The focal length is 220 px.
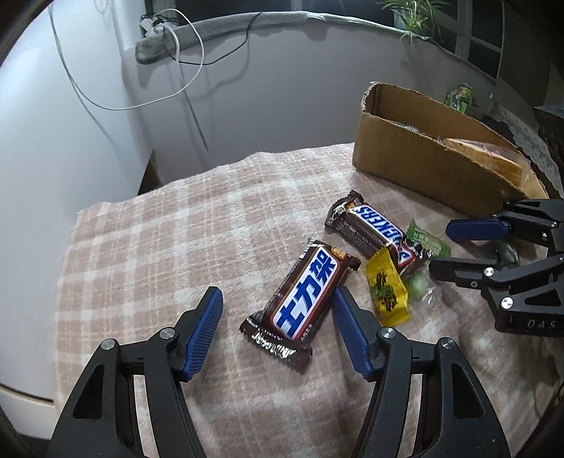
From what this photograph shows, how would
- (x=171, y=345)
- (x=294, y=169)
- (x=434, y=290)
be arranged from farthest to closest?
(x=294, y=169)
(x=434, y=290)
(x=171, y=345)

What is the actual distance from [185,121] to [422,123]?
542 millimetres

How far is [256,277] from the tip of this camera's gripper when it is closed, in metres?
0.016

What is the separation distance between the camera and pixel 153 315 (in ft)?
0.391

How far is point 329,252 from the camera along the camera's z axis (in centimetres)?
12.3

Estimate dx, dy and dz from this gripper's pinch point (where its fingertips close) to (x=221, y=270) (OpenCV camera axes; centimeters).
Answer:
(-3.7, -1.1, 0.8)

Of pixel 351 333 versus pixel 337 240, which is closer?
pixel 351 333

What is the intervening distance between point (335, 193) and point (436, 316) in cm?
12.5

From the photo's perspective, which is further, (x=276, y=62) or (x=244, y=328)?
(x=276, y=62)

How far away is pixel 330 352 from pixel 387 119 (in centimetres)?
31.3

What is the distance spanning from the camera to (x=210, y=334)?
0.313ft

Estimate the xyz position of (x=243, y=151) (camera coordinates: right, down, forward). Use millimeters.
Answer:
(-103, -246, 608)

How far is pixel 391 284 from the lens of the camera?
0.107 metres

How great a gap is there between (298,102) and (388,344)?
613mm

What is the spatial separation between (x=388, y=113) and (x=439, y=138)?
87mm

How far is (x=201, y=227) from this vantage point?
0.161 m

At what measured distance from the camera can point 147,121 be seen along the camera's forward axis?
0.446 m

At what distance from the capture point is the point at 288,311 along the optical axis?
0.340 ft

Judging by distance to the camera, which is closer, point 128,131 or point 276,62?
point 128,131

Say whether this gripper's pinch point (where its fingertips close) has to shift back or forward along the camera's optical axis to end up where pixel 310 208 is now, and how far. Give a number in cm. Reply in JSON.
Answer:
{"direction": "forward", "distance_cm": 3.5}

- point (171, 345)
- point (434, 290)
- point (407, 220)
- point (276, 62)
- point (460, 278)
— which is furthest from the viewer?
point (276, 62)

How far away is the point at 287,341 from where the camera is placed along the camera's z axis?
0.322 ft

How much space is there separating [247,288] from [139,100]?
564 millimetres

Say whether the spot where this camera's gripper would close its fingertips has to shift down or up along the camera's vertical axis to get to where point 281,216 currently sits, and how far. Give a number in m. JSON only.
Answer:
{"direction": "up", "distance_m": 0.048}

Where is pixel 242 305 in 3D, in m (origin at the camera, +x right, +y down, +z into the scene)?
(-0.021, 0.043, 0.124)

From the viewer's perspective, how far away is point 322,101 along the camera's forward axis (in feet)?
1.747

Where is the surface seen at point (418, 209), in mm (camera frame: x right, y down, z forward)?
(125, -22, 163)
